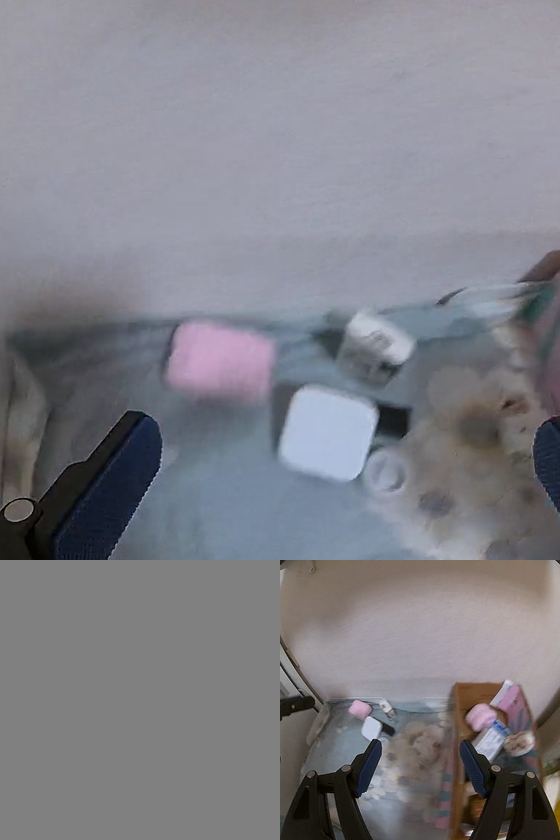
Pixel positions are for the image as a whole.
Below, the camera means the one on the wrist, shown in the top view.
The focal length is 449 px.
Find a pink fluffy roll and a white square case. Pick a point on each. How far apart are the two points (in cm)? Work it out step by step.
Pink fluffy roll: at (220, 362), depth: about 32.5 cm
White square case: at (325, 435), depth: about 31.8 cm
Offset in the image plane: about 9.4 cm
Depth offset = 32.5 - 31.8 = 0.7 cm
Straight-line distance = sqrt(offset in the image plane^2 + depth offset^2) = sqrt(9.4^2 + 0.7^2) = 9.4 cm
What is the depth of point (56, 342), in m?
0.315
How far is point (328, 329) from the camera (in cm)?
38.5
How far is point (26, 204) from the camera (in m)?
0.209
